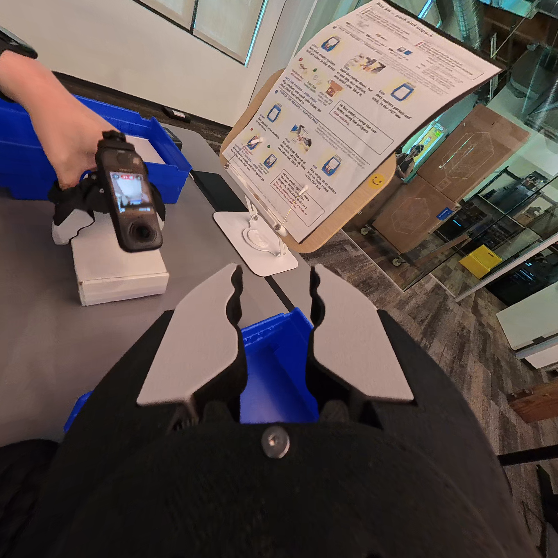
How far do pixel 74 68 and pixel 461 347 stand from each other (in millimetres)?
4567

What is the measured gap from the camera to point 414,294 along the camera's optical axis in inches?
108.48

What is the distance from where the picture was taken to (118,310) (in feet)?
1.132

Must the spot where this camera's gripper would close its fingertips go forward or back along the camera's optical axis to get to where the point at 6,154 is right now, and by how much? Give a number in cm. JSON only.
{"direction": "forward", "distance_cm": 17.8}

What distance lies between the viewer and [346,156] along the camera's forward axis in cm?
40.5

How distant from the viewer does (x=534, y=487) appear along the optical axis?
1.592 m

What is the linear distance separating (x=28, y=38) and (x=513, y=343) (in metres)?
6.029

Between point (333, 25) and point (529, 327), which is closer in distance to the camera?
point (333, 25)

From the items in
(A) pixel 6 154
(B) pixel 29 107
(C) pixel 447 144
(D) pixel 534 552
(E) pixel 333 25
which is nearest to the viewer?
(D) pixel 534 552

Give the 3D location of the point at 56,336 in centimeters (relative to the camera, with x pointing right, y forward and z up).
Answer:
(-27.6, 29.0, -7.1)

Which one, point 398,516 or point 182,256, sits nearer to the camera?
point 398,516

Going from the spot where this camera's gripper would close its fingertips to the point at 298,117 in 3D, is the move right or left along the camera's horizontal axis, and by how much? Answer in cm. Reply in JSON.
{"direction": "right", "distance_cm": 3.9}

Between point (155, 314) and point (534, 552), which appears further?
point (155, 314)

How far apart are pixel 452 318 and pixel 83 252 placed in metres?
3.500

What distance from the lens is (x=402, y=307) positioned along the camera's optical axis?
2401 mm

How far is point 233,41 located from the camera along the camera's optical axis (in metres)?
2.672

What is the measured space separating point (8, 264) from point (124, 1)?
9.908ft

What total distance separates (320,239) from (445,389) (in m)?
0.375

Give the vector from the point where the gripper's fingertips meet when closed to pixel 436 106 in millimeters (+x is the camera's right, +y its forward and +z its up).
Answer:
(242, 211, 256)

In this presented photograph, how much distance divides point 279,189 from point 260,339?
0.937 feet

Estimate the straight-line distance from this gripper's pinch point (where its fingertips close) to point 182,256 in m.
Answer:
0.379

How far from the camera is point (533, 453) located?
1.240 metres

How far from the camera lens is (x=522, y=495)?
149.0 centimetres

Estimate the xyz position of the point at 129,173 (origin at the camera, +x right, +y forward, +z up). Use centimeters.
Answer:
(-16.6, 26.0, 11.7)

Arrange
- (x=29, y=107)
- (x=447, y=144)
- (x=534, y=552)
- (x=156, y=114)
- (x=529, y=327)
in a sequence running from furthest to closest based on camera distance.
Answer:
(x=529, y=327) > (x=156, y=114) > (x=447, y=144) > (x=29, y=107) > (x=534, y=552)

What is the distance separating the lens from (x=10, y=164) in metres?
0.335

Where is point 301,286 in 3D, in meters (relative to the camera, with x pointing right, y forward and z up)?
(0.058, 0.597, -0.020)
